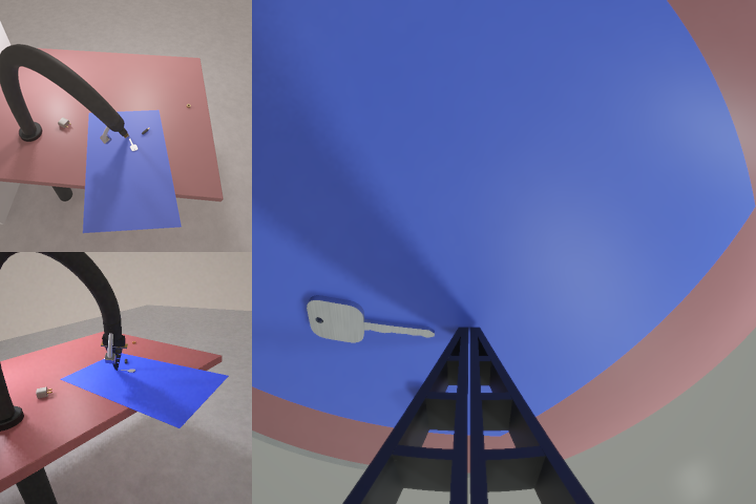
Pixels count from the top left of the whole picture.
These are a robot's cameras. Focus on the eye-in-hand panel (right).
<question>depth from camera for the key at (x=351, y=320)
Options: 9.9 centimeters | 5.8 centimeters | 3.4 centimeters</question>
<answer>9.9 centimeters</answer>
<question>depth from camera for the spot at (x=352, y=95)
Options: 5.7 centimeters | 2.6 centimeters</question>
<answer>5.7 centimeters</answer>
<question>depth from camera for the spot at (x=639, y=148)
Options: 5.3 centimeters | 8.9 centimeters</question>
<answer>8.9 centimeters</answer>
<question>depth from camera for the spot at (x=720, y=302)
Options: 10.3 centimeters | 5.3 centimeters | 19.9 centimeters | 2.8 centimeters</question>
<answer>19.9 centimeters</answer>
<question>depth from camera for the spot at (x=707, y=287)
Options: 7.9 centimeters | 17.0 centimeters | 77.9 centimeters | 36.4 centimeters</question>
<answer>17.0 centimeters</answer>
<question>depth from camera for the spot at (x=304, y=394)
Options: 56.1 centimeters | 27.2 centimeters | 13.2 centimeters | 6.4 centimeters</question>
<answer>13.2 centimeters</answer>
